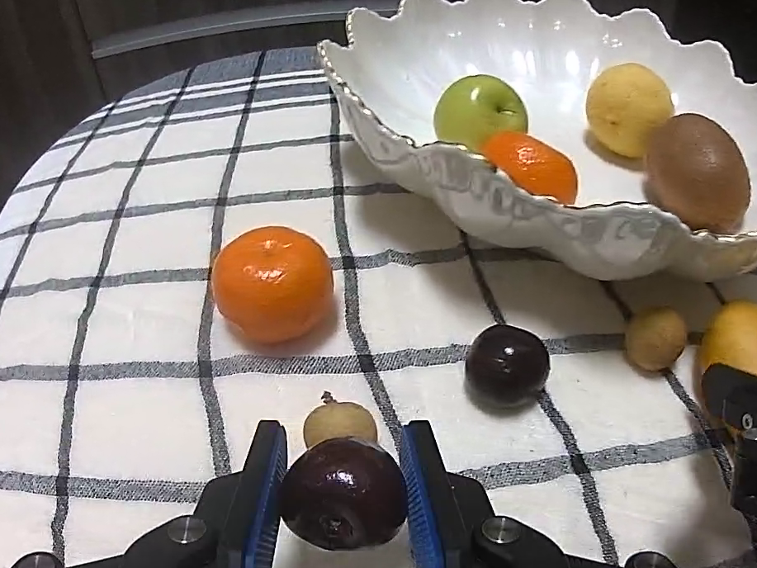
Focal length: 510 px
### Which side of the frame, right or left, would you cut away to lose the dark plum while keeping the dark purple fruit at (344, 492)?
right

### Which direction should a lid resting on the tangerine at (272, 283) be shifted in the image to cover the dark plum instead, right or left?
right

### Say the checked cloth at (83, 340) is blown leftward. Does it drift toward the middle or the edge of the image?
the edge

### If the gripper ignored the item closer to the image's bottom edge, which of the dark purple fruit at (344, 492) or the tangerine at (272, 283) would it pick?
the tangerine

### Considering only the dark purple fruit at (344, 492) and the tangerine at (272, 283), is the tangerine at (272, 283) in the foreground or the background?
the background

